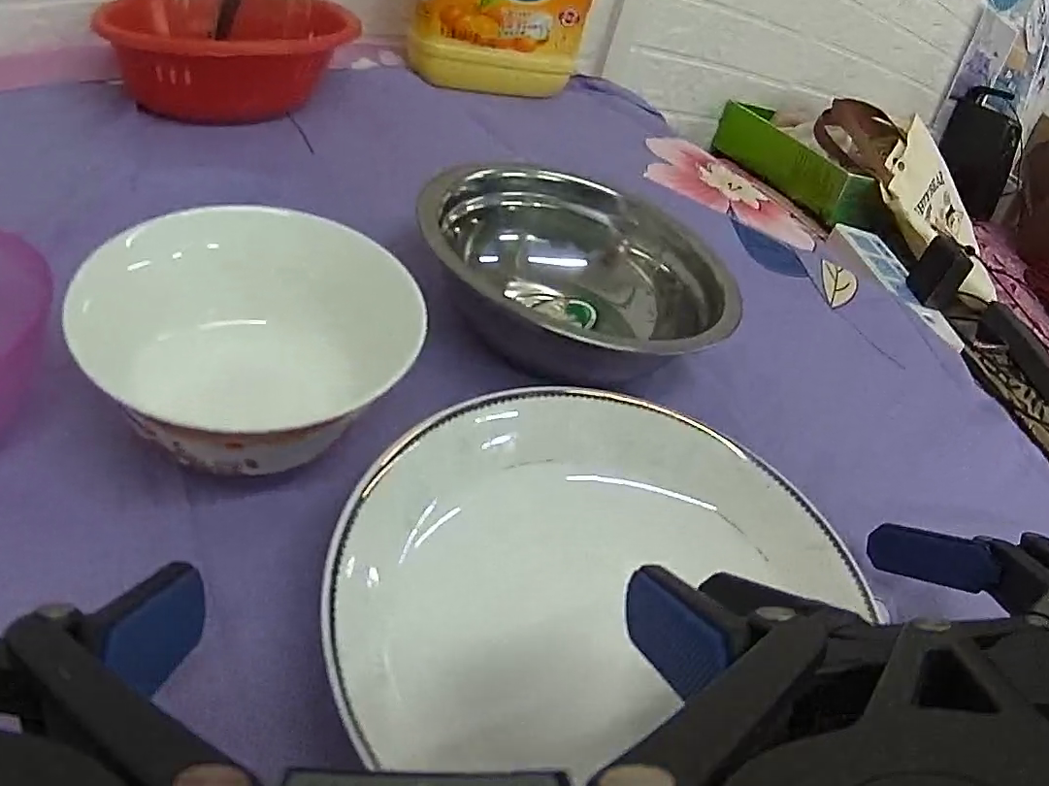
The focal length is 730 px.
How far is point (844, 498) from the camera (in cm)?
27.8
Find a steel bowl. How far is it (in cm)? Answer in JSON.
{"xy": [575, 265], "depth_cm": 33.1}
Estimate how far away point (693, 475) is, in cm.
24.3
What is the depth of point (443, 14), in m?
0.51
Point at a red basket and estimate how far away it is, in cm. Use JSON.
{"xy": [226, 54], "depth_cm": 36.9}
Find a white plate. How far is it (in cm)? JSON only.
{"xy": [588, 575], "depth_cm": 21.9}
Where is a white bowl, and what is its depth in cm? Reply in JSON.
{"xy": [244, 335], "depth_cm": 25.7}
